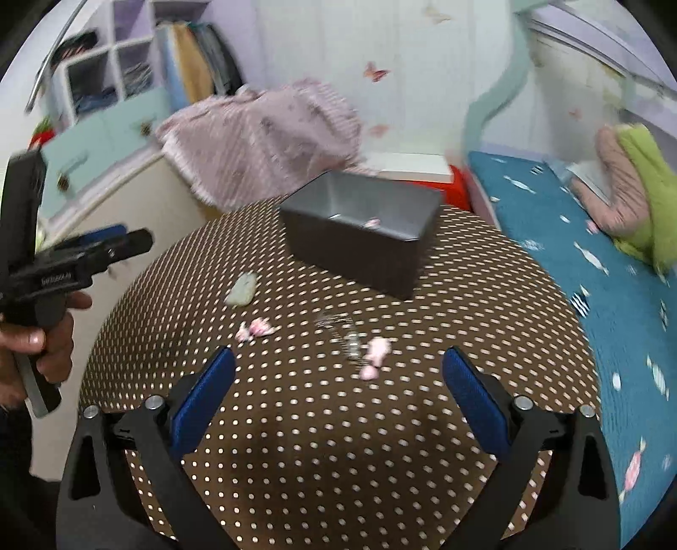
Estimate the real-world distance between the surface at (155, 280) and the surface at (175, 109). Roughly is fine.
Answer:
roughly 1.03m
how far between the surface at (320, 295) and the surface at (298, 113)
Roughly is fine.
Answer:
About 0.90m, straight-line.
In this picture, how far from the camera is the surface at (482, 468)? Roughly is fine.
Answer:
Its depth is about 0.12m.
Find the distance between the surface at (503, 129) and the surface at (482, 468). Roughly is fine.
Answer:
It comes to 1.58m.
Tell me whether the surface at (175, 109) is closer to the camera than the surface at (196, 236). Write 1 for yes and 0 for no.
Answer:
0
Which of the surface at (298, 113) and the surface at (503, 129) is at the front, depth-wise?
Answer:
The surface at (298, 113) is closer.
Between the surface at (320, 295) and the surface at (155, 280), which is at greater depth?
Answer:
The surface at (155, 280) is further away.
